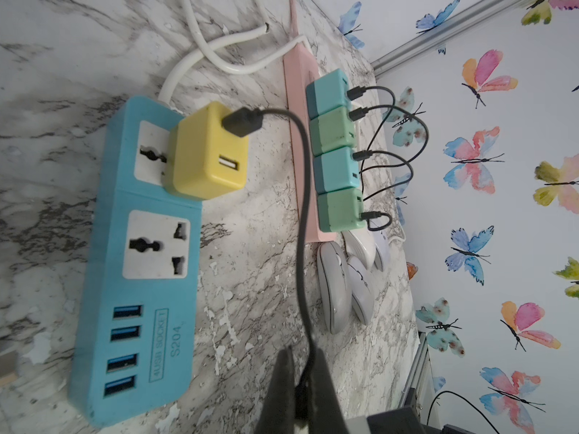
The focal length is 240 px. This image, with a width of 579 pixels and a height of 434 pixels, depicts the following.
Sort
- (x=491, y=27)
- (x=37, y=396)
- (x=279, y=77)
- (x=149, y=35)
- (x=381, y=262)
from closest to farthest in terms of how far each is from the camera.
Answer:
(x=37, y=396) < (x=149, y=35) < (x=279, y=77) < (x=381, y=262) < (x=491, y=27)

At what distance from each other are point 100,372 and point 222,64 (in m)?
0.218

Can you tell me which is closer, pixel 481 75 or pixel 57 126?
pixel 57 126

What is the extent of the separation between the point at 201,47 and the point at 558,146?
0.714 m

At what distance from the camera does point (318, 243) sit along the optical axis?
12.72 inches

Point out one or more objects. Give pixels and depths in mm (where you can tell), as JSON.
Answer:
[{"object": "thin black cable", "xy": [303, 225]}, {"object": "sky-blue plastic power strip", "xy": [138, 263], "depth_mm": 129}]

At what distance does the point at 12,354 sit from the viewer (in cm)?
11.1

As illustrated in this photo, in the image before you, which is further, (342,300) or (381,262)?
(381,262)

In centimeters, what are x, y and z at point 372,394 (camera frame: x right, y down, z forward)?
(13.5, 27.0, 38.7)

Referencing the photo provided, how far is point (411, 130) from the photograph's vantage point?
26.73 inches

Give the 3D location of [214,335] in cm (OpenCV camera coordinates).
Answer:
(-5.8, 8.7, 18.9)

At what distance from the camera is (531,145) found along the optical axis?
53.4 cm

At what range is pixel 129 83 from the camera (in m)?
0.167

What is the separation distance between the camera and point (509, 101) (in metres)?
0.550

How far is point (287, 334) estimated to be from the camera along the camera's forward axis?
0.252 m

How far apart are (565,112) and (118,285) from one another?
0.796 metres

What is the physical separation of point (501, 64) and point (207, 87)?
687mm

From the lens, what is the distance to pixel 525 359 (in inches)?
22.37
